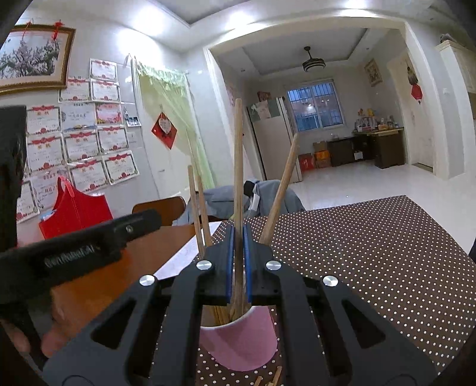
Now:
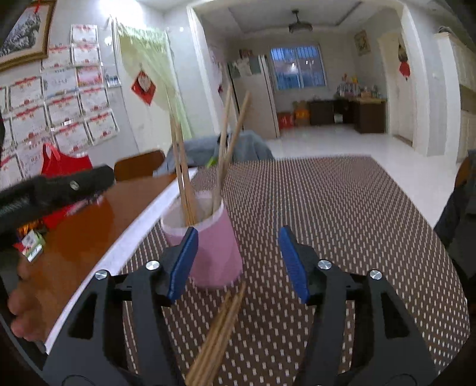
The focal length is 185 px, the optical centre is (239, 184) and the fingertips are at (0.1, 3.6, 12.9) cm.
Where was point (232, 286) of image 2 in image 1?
[265, 370]
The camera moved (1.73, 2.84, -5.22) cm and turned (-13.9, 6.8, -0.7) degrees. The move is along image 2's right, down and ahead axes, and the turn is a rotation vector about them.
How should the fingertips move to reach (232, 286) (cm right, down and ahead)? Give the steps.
Match in image 1: (265, 370)
Lens distortion: too large to triangulate
Depth by eye ≈ 22.2 cm
Right of the camera ≈ -0.8 cm
Down from the camera ≈ 13.8 cm
Offset = (right, down, depth) - fingertips = (-0.8, 13.8, 22.2) - (0.1, 3.6, 12.9) = (-0.9, 10.2, 9.3) cm
If I closed now, would that point be between the fingertips? no
